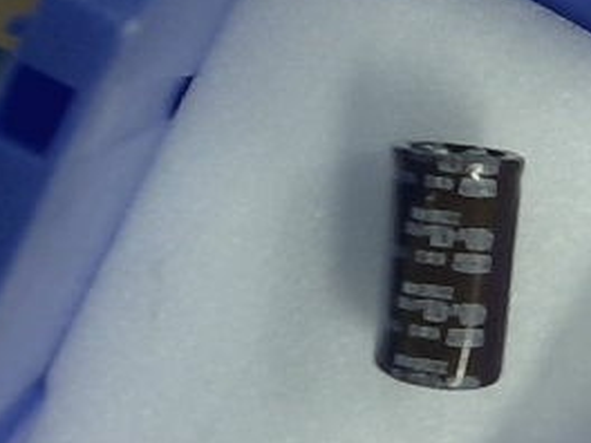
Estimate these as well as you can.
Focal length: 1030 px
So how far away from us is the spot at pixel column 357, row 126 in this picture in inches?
I'd say 10.3 inches.
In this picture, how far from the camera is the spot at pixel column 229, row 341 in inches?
Approximately 10.7 inches.
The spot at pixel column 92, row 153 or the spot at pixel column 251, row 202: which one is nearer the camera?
That's the spot at pixel column 92, row 153.
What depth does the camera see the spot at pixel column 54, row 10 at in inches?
I'd say 5.8 inches.
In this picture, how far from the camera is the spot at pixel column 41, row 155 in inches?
5.9 inches.
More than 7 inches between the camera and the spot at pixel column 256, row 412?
Yes
